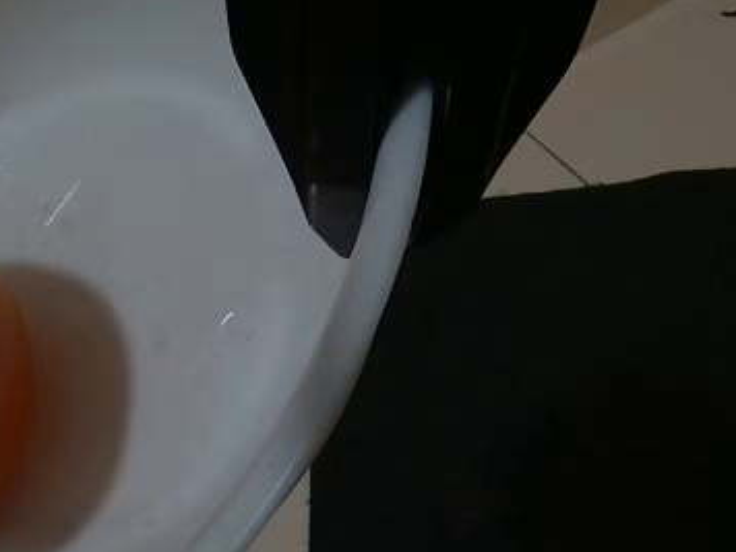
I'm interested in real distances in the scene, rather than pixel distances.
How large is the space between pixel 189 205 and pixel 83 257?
0.071 feet

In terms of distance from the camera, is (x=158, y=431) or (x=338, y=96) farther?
(x=158, y=431)

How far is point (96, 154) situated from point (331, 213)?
0.275 feet

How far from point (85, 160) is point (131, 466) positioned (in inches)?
2.39

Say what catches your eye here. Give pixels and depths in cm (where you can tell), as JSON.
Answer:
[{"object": "black mat", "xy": [646, 488]}, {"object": "white bowl", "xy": [98, 120], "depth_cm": 15.4}]

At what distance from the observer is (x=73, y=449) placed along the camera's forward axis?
0.127m

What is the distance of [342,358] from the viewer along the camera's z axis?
0.241 feet

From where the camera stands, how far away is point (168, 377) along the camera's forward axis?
5.03 inches

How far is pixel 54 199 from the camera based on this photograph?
0.150 metres

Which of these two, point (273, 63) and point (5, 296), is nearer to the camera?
point (273, 63)

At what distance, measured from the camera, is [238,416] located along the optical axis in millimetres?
120

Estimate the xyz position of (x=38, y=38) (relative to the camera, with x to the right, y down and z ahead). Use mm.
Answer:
(-64, -46, 158)

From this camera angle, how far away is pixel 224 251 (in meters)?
0.134

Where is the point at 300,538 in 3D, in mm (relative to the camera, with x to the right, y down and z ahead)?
(-55, 215, 656)

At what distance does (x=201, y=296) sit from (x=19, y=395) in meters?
0.033

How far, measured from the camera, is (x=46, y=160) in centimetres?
15.5

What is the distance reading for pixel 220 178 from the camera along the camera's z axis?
139mm
